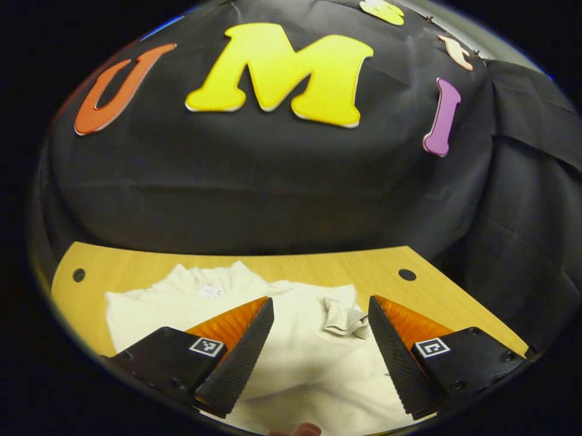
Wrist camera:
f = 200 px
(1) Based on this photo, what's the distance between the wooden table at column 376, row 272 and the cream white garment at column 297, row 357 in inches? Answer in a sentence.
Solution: The vector from the wooden table at column 376, row 272 to the cream white garment at column 297, row 357 has a length of 12.1 in.
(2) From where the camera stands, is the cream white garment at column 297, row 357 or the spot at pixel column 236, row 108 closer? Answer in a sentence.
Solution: Depth-wise, of the cream white garment at column 297, row 357 and the spot at pixel column 236, row 108, the nearer is the cream white garment at column 297, row 357.
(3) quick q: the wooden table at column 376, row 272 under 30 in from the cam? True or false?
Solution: true
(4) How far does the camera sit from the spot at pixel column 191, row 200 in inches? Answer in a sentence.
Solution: The spot at pixel column 191, row 200 appears at a camera distance of 14.0 in.
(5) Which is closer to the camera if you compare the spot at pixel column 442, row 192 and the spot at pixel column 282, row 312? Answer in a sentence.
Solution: In the comparison between the spot at pixel column 442, row 192 and the spot at pixel column 282, row 312, the closer to the camera is the spot at pixel column 282, row 312.
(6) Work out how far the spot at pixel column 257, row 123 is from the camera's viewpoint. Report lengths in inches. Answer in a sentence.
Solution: The camera sees the spot at pixel column 257, row 123 at a depth of 12.4 in.
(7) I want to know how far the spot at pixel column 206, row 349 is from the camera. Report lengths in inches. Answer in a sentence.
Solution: The camera depth at the spot at pixel column 206, row 349 is 2.4 in.
